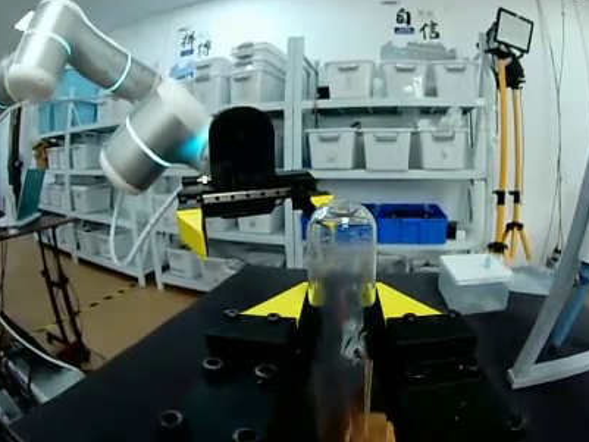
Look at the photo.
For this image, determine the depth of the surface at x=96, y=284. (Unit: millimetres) It's about 2331mm away.
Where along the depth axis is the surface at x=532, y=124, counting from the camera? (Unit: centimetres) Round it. The surface at x=532, y=124 sits about 177cm away.
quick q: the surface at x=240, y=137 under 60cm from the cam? yep
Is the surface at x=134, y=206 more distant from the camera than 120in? nope
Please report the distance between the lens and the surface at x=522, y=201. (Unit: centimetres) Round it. It's roughly 190cm from the lens.
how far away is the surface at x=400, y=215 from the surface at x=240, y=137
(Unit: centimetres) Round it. Best guess: 182cm.
